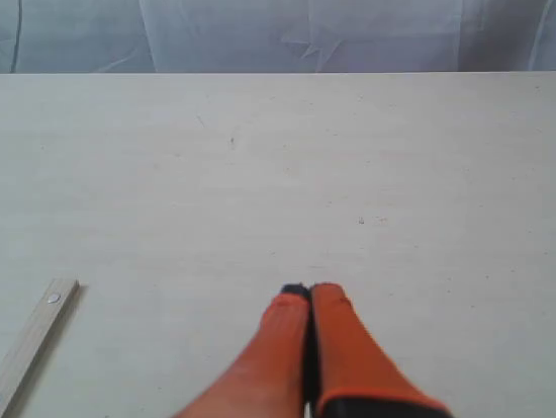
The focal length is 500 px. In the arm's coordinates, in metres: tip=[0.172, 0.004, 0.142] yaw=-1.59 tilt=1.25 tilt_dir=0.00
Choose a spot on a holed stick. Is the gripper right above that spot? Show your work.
Holed stick: at (31, 352)
Spot straight below the gripper: below the picture
Error right in the picture ≈ -0.181 m
Error up in the picture ≈ 0.106 m
Picture right, in the arm's axes = (cos(yaw), sin(yaw)) = (cos(-1.59), sin(-1.59)) = (-0.019, -1.000)
Picture up, in the arm's axes = (-sin(yaw), cos(yaw)) = (1.000, -0.019)
Move = error right × picture right + error up × picture up = -0.181 × (-0.019, -1.000) + 0.106 × (1.000, -0.019) = (0.109, 0.179) m
Goal = tip + move = (0.172, 0.004) + (0.109, 0.179) = (0.281, 0.183) m
Length of the move = √(0.109² + 0.179²) = 0.210 m
Lined up (within 0.02 m)? 0.210 ≥ 0.02, so no
